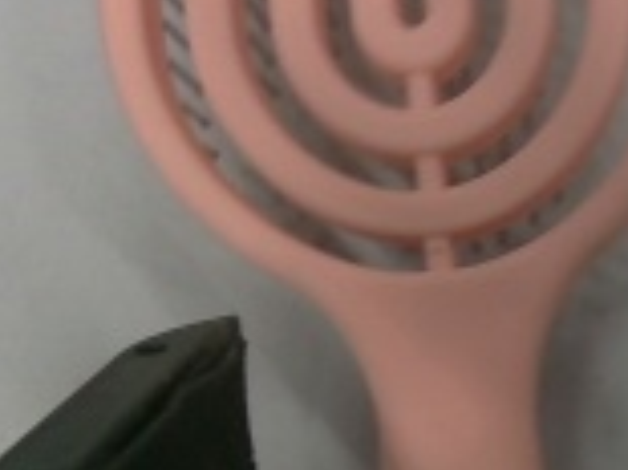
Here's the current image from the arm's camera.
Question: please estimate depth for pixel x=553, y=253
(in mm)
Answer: 103 mm

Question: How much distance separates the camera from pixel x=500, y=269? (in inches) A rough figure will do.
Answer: 4 in

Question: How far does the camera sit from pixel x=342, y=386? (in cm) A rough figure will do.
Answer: 13 cm

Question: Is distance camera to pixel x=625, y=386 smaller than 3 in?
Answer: Nope

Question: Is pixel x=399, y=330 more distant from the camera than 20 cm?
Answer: Nope

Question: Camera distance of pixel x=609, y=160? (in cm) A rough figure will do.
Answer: 13 cm

